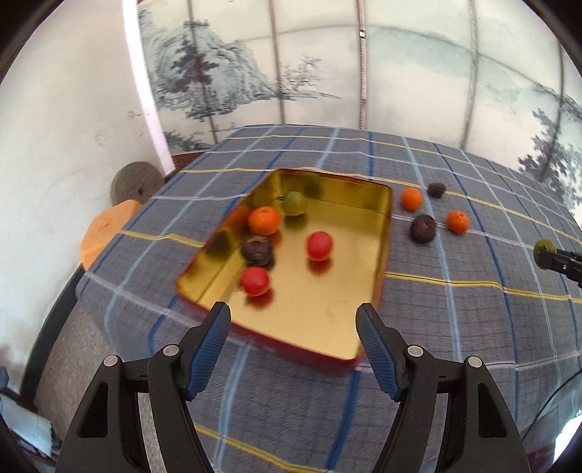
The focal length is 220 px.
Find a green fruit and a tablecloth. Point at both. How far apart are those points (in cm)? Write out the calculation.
Green fruit: at (293, 203), depth ≈ 29.6 cm
Tablecloth: at (455, 328), depth ≈ 17.7 cm
Offset in the image plane ≈ 22.1 cm
Depth offset = 29.6 - 17.7 = 11.9 cm
Total distance = √(offset in the image plane² + depth offset²) = √(22.1² + 11.9²) = 25.1 cm
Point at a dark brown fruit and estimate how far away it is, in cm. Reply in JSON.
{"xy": [258, 249], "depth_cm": 24.8}
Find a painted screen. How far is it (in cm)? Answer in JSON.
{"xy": [327, 65], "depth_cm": 75.6}
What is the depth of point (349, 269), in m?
0.247
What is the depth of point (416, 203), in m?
0.296
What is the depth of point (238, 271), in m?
0.258
